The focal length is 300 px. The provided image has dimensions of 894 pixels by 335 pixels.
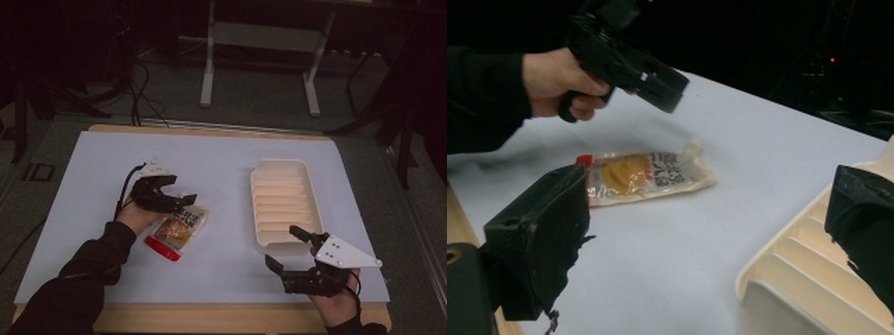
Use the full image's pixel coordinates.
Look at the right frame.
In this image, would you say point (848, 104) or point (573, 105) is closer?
point (573, 105)

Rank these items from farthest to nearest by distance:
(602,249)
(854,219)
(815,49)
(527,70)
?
(815,49) → (527,70) → (602,249) → (854,219)

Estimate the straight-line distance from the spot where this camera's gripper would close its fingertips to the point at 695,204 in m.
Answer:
0.222

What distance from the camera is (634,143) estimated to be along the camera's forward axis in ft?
1.450

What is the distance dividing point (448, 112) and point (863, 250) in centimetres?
37.1

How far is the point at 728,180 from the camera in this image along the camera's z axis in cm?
36.6

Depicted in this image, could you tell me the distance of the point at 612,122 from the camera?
1.636ft

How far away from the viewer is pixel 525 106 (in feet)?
1.087

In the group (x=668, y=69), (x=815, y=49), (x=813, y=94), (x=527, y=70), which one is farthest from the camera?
(x=813, y=94)

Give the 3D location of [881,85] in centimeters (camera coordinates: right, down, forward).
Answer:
(119.9, -46.6, 169.1)

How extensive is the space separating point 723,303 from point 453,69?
0.331 m

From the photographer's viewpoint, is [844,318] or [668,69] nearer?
[844,318]

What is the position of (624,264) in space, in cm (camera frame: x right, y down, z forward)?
(-4.1, 8.6, 26.8)

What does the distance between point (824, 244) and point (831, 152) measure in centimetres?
21.8

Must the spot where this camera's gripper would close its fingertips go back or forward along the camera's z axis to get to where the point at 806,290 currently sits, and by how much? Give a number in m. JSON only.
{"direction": "forward", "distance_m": 0.073}

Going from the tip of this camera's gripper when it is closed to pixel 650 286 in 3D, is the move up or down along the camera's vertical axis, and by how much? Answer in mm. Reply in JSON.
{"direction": "down", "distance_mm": 92}

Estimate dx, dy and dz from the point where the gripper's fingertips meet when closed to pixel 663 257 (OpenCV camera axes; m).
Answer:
(-0.018, 0.075, 0.161)

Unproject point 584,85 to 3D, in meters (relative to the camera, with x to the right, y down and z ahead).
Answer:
(-0.089, -0.085, 0.316)

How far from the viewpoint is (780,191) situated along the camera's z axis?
1.137 ft

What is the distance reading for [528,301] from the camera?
67mm

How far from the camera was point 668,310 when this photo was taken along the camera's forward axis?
23.2cm

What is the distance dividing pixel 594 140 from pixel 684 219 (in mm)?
209

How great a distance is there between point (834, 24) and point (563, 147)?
6.518 ft

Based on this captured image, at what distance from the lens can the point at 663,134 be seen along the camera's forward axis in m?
0.462

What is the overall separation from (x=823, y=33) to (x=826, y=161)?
167.6 centimetres

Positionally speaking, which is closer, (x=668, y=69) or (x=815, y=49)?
(x=668, y=69)

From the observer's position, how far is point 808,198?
337mm
